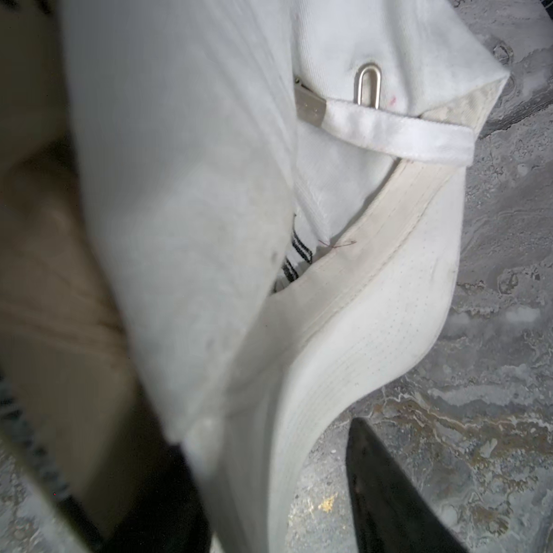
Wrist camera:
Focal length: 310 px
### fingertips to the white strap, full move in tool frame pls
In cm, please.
6.2 to the right, then 7.0 up, then 9.2 forward

